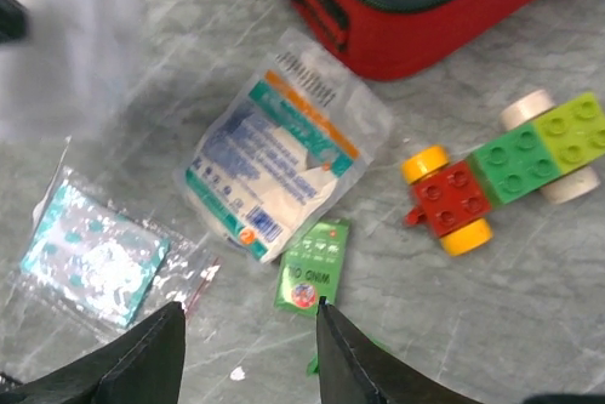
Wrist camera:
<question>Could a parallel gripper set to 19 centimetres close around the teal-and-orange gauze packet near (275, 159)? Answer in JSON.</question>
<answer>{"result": true}</answer>
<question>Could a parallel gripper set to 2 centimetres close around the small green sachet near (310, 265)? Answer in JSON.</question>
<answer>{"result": false}</answer>
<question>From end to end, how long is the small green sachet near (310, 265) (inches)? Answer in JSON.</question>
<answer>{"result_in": 2.2}</answer>
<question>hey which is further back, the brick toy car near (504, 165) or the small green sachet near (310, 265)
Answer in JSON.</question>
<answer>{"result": "small green sachet"}</answer>
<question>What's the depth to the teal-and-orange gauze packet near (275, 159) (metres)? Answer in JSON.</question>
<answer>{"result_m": 0.289}</answer>
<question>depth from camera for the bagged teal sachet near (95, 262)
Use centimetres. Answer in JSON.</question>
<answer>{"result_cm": 32.1}</answer>
